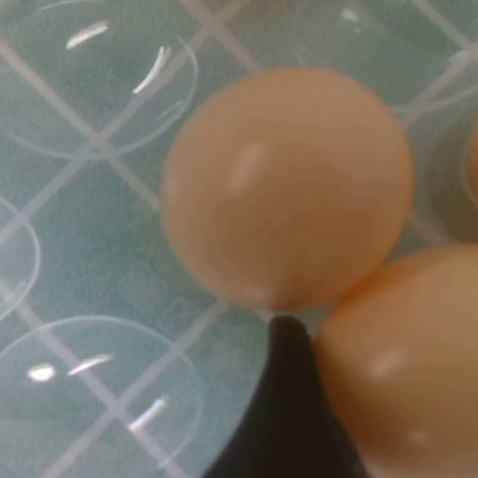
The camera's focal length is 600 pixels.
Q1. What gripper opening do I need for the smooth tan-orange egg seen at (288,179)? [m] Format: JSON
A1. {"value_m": 0.044}

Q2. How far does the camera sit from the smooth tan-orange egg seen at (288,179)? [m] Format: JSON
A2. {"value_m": 0.098}

